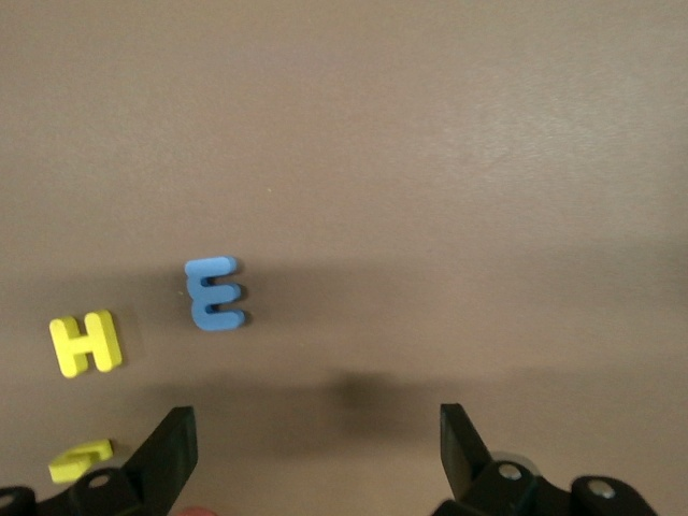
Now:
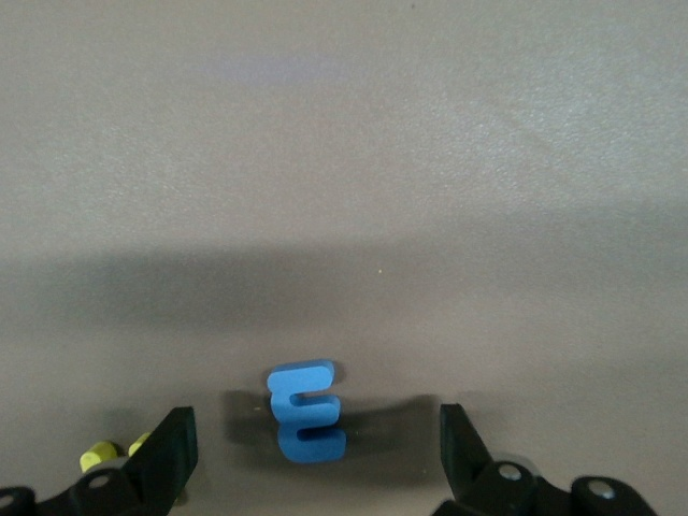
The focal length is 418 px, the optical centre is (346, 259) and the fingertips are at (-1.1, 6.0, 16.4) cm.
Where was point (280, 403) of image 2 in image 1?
[193, 285]
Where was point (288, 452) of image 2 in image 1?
[197, 320]
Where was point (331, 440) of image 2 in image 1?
[229, 312]
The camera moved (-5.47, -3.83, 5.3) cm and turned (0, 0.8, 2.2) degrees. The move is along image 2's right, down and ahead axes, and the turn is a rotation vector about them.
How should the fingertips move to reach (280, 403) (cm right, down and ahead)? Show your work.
Same point in image 1: (193, 285)
Lens distortion: small
With the camera's turn undone = (193, 285) rotated by (0, -0.8, -2.2) degrees = (187, 291)
Shift in y = 291 - 403 = -112 px
Pixels from centre = 291 - 259 = 32 px
Depth = (focal length * move down - pixels from centre * move ahead) / shift = (418 * (-3.83) - 32 * 5.3) / (-112) = (-1600.94 - 169.6) / (-112) = -1770.54 / (-112) = 15.8 cm
Right of the camera = (x - centre x) * depth / focal length = (280 - 346) * 15.8 / 418 = -2.5 cm
Down from the camera = (y - centre y) * depth / focal length = (403 - 259) * 15.8 / 418 = 5.4 cm
From the fingertips = (right, down, depth) - fingertips = (-2.5, 5.4, 15.8) - (-1.1, 6.0, 16.4) = (-1.4, -0.6, -0.6) cm
Between the fingers? yes
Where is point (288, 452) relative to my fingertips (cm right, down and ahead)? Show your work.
Same point in image 1: (197, 320)
Lens distortion: small
With the camera's turn undone = (197, 320) rotated by (0, -0.8, -2.2) degrees = (193, 326)
Shift in y = 326 - 452 = -126 px
Pixels from centre = 326 - 259 = 67 px
Depth = (focal length * move down - pixels from centre * move ahead) / shift = (418 * (-3.83) - 67 * 5.3) / (-126) = (-1600.94 - 355.1) / (-126) = -1956.04 / (-126) = 15.5 cm
Right of the camera = (x - centre x) * depth / focal length = (288 - 346) * 15.5 / 418 = -2.2 cm
Down from the camera = (y - centre y) * depth / focal length = (452 - 259) * 15.5 / 418 = 7.2 cm
From the fingertips = (right, down, depth) - fingertips = (-2.2, 7.2, 15.5) - (-1.1, 6.0, 16.4) = (-1.1, 1.2, -0.9) cm
Between the fingers? maybe
